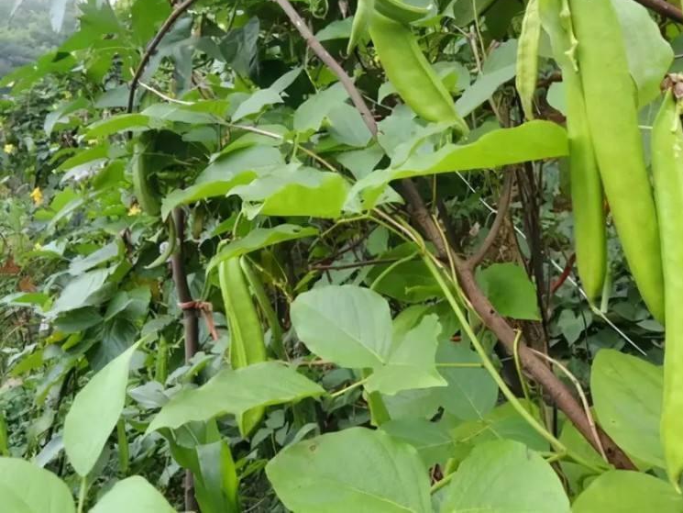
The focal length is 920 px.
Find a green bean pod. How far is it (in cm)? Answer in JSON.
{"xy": [678, 292], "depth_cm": 54.7}
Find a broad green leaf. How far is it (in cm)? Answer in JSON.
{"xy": [474, 155], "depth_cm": 61.1}
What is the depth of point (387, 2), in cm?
75.7
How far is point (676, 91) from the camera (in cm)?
56.8
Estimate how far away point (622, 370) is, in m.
0.702
